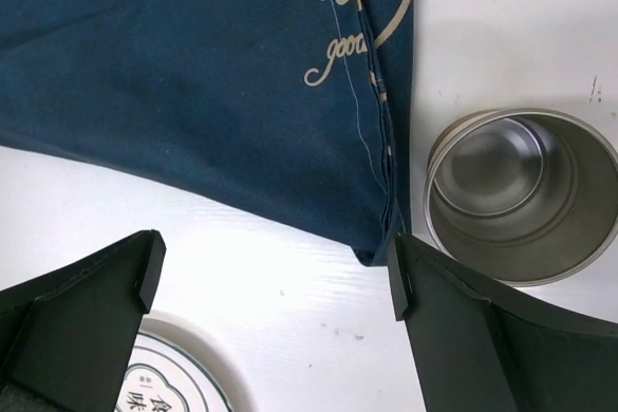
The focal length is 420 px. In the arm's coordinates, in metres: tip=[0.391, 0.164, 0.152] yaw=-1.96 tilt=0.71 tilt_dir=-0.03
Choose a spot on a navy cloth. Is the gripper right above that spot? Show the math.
Navy cloth: pixel (231, 70)
Going straight down, the gripper lands at: (337, 179)
Gap right in the image ≈ -0.073 m
Gap up in the image ≈ 0.068 m
Image right, in the arm's axes = (cos(yaw), sin(yaw)) = (cos(-1.96), sin(-1.96)) = (-0.379, -0.925)
Image up, in the arm's axes = (-sin(yaw), cos(yaw)) = (0.925, -0.379)
Move = gap right · image right + gap up · image up = -0.073 · (-0.379, -0.925) + 0.068 · (0.925, -0.379) = (0.091, 0.042) m
Goal = tip + move = (0.391, 0.164) + (0.091, 0.042) = (0.482, 0.206) m
Length of the move = √(0.091² + 0.042²) = 0.100 m
Lined up (within 0.02 m)? 0.100 ≥ 0.02, so no
